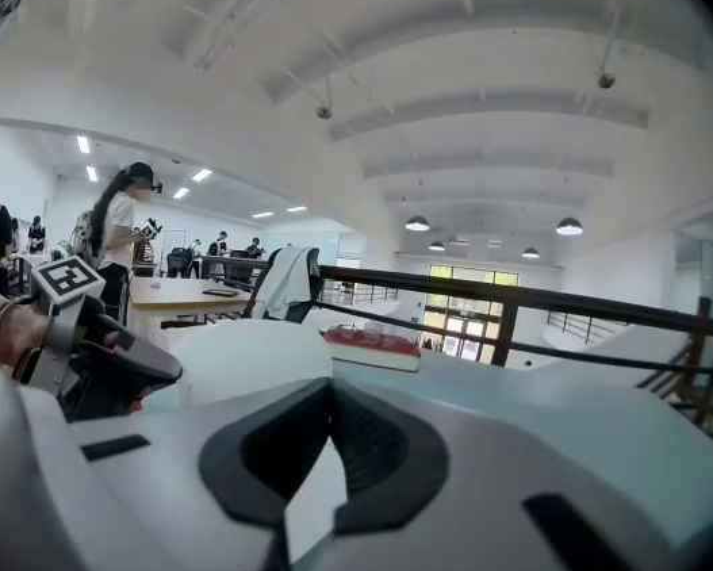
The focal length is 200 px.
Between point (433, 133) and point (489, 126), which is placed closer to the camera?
point (489, 126)

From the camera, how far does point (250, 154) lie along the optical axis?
100.29 inches

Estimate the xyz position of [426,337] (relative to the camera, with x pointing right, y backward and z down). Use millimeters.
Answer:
(2554, -7173, 1879)

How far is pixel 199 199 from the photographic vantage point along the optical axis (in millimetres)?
4482

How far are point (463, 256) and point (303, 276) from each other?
6.366m

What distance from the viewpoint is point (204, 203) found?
4.611 metres

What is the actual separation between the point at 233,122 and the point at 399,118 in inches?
103.35

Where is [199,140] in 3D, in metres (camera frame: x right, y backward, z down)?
(-1.998, -1.854, -1.906)

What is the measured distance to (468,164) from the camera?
3645mm

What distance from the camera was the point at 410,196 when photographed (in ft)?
17.292

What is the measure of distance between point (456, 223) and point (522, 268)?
247.5 centimetres

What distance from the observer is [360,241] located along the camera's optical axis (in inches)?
226.71

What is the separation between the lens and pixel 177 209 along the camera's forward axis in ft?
13.654

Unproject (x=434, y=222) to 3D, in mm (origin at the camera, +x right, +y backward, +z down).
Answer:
(2501, -6163, -1971)

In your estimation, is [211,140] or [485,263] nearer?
[211,140]

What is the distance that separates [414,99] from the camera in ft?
8.111

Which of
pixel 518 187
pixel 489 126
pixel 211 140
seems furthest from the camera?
pixel 518 187

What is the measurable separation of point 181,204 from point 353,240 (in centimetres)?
500.3

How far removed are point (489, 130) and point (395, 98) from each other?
1.746 metres

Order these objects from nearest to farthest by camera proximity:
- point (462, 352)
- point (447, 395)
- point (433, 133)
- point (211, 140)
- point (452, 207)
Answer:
1. point (447, 395)
2. point (211, 140)
3. point (433, 133)
4. point (452, 207)
5. point (462, 352)

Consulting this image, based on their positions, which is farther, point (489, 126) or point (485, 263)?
point (485, 263)

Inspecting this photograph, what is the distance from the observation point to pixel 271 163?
2883 mm

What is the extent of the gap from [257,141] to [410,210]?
4.758 meters
